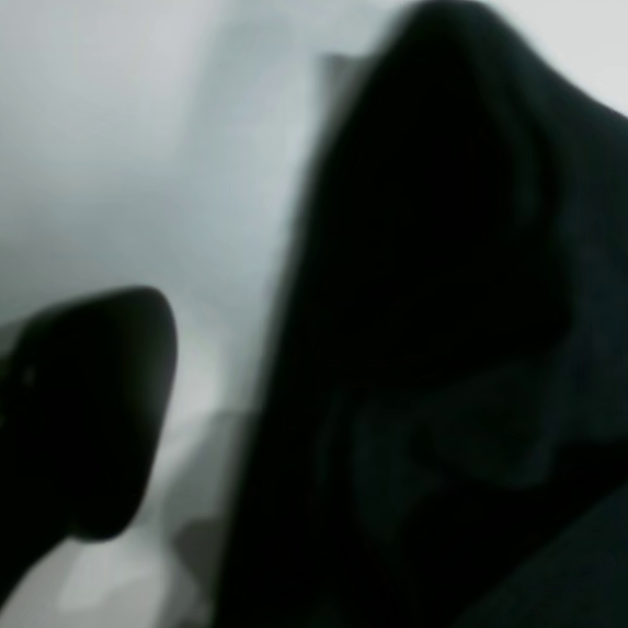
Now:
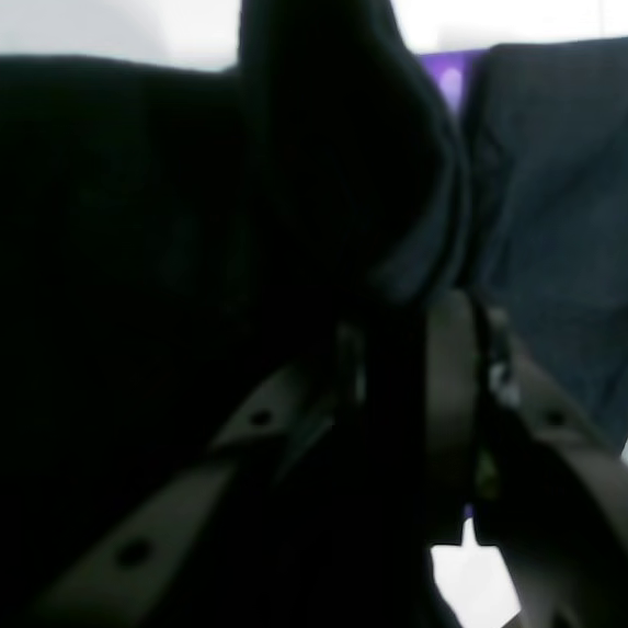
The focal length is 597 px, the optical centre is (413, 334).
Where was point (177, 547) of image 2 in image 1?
on the gripper
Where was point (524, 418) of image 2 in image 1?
on the gripper
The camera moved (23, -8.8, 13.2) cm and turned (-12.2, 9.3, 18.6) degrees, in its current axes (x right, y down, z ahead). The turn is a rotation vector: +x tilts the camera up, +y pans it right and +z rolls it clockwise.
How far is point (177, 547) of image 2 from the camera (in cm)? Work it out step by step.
Same point in image 1: it moves with the camera, so can't triangulate
Depth ≈ 6.3 cm
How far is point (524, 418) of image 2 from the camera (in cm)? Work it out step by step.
Same point in image 1: it moves with the camera, so can't triangulate
Depth ≈ 8.5 cm
